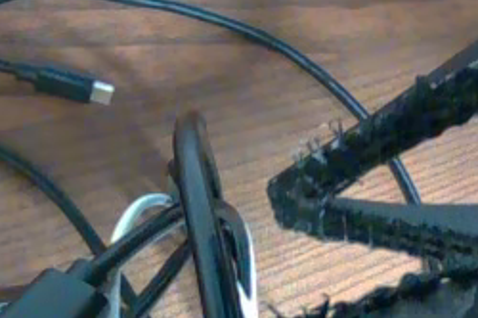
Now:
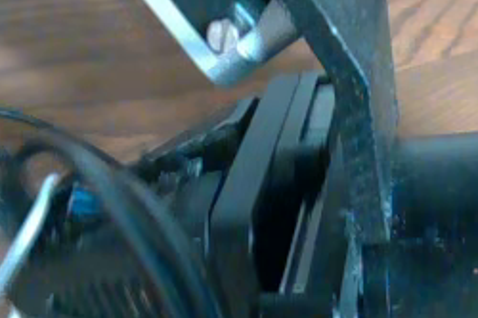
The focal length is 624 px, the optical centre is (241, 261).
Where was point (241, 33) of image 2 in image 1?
moved
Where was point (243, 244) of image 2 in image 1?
moved
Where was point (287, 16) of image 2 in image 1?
moved
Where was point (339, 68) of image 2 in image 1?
moved
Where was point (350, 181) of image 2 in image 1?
moved
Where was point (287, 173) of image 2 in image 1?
moved
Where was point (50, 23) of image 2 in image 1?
out of view
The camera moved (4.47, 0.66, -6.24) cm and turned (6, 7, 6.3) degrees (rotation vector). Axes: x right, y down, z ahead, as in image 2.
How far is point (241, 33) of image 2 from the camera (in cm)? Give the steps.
Same point in image 1: it moved, so can't triangulate
Depth by eye ≈ 10.2 cm
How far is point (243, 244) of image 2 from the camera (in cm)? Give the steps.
Same point in image 1: it moved, so can't triangulate
Depth by eye ≈ 11.9 cm
